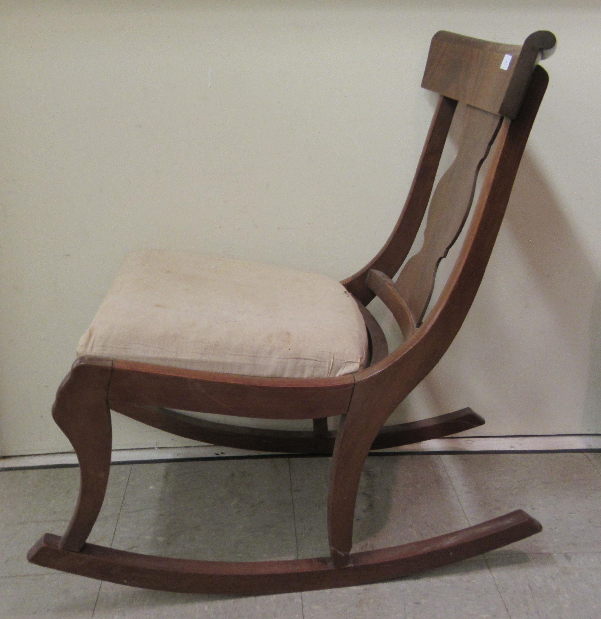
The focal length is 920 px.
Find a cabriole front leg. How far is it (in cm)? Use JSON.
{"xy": [85, 441], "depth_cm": 139.4}
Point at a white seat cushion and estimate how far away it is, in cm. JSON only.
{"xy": [228, 319], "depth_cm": 139.1}
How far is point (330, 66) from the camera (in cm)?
158.9
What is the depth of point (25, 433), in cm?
181.2
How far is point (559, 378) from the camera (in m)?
1.903
